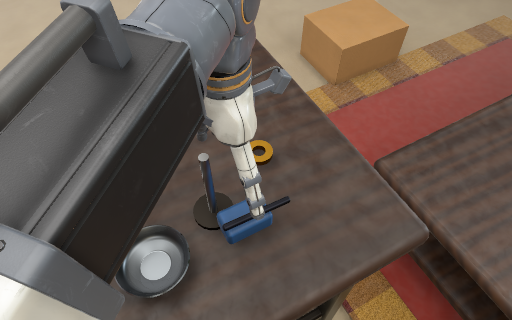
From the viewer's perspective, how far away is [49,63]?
0.507ft

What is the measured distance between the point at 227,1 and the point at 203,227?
0.471 meters

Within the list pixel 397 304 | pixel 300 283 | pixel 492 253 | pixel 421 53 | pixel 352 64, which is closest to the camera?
pixel 300 283

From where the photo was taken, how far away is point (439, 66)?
7.038 feet

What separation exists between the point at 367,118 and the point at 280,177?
1.295 meters

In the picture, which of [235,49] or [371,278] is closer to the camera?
[235,49]

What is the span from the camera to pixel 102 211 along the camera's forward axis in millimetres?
173

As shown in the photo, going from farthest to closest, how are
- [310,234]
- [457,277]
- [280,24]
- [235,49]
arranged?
[280,24] > [457,277] > [310,234] > [235,49]

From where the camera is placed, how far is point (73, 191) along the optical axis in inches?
6.14

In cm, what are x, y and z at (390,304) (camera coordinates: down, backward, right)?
(52.9, -133.2, 49.3)

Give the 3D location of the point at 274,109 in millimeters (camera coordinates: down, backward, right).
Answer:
(-118, -847, 43)

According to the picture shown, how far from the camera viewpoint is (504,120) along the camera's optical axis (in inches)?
49.58

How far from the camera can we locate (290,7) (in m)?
2.574

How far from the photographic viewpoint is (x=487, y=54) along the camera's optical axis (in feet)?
7.231

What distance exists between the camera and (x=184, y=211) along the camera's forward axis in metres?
0.685

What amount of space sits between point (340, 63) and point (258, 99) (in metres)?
1.211

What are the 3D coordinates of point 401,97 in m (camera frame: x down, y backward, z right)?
(-0.340, -1.981, 0.792)

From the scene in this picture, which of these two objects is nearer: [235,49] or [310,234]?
[235,49]

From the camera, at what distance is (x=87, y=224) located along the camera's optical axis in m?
0.165

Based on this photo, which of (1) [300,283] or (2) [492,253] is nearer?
(1) [300,283]

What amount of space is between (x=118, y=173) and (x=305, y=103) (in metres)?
0.719

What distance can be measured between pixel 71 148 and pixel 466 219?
1112 mm

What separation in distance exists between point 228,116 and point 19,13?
288.3 cm
